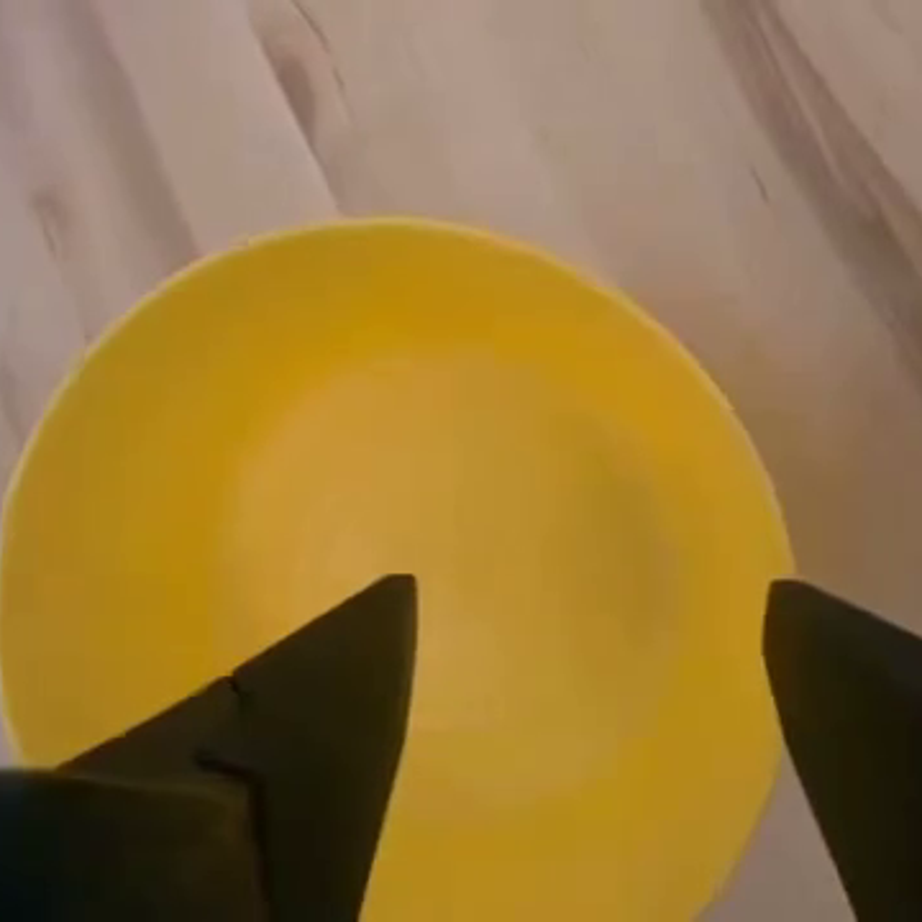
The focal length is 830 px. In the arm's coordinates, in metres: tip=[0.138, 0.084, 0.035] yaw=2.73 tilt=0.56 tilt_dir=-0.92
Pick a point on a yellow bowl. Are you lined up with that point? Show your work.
Yellow bowl: at (482, 487)
Going straight down, the gripper lands at: (708, 545)
Error right in the image ≈ -0.047 m
Error up in the image ≈ 0.008 m
Image right, in the arm's axes = (cos(yaw), sin(yaw)) = (cos(2.73), sin(2.73)) = (-0.916, 0.400)
Image up, in the arm's axes = (-sin(yaw), cos(yaw)) = (-0.400, -0.916)
Move = error right · image right + error up · image up = -0.047 · (-0.916, 0.400) + 0.008 · (-0.400, -0.916) = (0.040, -0.026) m
Target = tip + move = (0.138, 0.084) + (0.040, -0.026) = (0.178, 0.058) m
Length of the move = √(0.040² + (-0.026)²) = 0.048 m
Lined up (within 0.02 m)? 0.048 ≥ 0.02, so no
